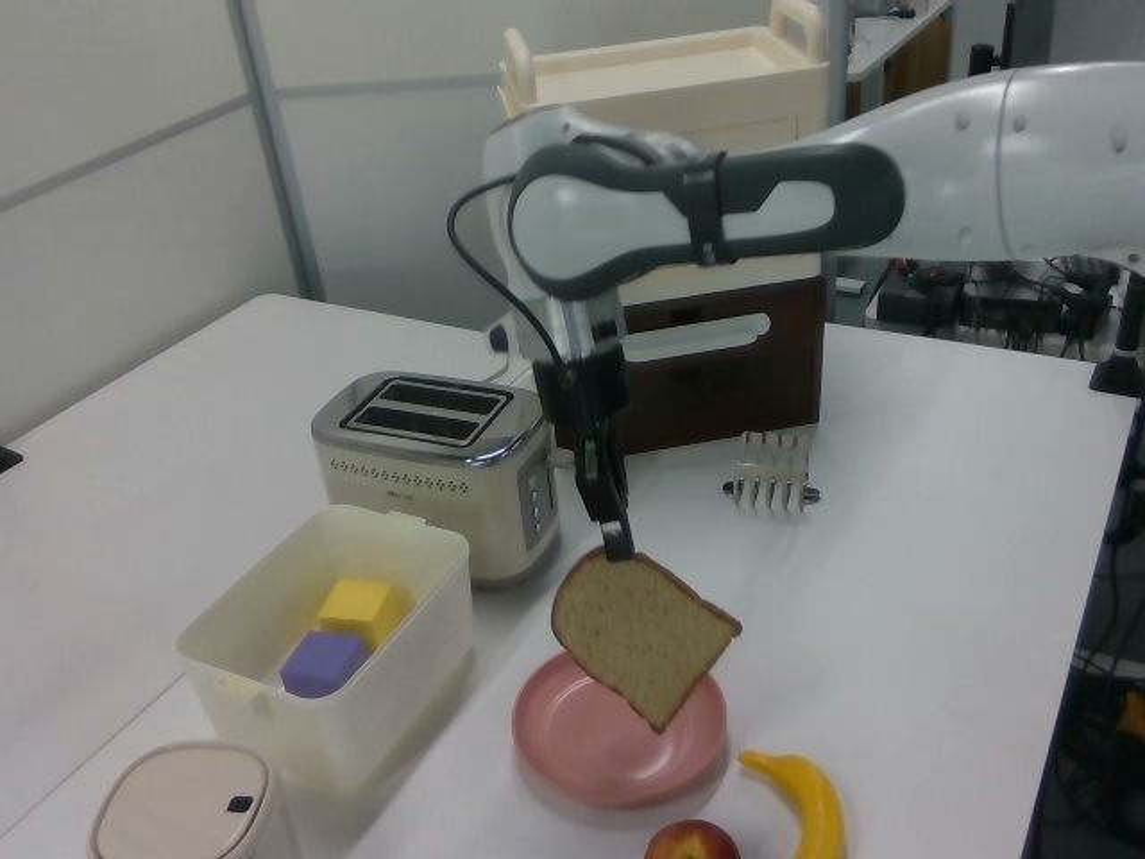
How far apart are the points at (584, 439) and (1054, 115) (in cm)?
40.6
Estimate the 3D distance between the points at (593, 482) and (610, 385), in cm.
7.7
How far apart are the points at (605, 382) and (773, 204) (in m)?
0.248
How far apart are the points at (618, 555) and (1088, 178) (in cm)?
46.2
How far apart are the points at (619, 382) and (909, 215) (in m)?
0.291
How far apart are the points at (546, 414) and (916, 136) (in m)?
0.365
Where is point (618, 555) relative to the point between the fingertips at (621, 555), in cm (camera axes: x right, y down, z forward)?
-0.4, -0.2, -1.6
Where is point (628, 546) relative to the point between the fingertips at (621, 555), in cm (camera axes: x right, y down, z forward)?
0.5, -0.9, -1.4
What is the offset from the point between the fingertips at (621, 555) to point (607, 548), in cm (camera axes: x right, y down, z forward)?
-1.2, -0.7, -1.0
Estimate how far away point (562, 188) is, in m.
0.687
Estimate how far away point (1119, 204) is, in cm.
58.5
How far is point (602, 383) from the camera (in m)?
0.846
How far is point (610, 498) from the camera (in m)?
0.852
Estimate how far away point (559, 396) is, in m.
0.851
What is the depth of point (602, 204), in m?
0.679
